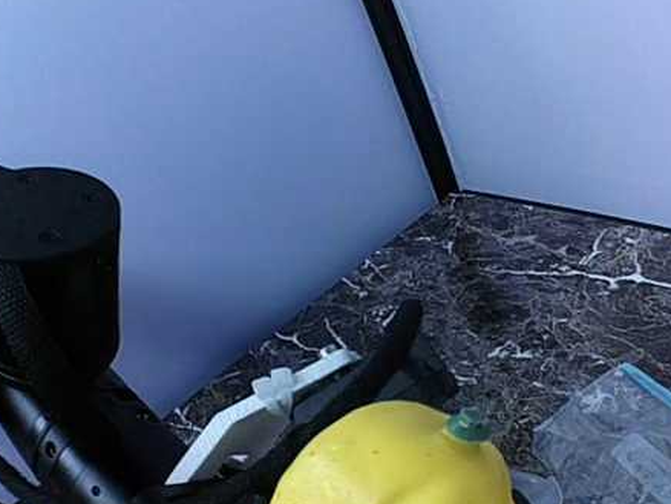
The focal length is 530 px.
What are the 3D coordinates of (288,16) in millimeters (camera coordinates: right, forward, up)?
(-66, 651, 313)

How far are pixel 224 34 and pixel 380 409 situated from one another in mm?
624

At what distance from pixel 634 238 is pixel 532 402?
9.75 inches

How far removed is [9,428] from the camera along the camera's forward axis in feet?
0.59

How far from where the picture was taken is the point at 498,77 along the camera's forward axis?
2.074ft

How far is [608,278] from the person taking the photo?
1.619ft

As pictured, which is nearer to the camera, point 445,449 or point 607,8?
point 445,449

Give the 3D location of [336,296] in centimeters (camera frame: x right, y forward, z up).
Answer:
(0.1, 68.3, -5.8)

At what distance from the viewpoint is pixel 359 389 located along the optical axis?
0.15 meters

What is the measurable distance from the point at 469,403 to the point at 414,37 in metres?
0.53

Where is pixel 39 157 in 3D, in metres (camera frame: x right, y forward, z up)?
(-0.334, 0.520, 0.105)

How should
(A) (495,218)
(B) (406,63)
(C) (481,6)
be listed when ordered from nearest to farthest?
1. (C) (481,6)
2. (A) (495,218)
3. (B) (406,63)

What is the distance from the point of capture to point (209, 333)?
0.68m

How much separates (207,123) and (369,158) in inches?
10.05

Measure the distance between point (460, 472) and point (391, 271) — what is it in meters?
0.61

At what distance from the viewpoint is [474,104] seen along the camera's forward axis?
0.70 metres

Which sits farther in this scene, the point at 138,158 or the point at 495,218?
the point at 495,218

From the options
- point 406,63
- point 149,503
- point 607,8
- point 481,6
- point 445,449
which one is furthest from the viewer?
point 406,63

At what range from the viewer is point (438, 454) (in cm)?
7.1

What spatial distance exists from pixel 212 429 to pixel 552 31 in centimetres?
55.6

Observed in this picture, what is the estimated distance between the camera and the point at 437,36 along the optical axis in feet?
2.22

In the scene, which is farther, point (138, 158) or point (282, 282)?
point (282, 282)

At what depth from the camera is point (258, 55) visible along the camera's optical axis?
641 millimetres
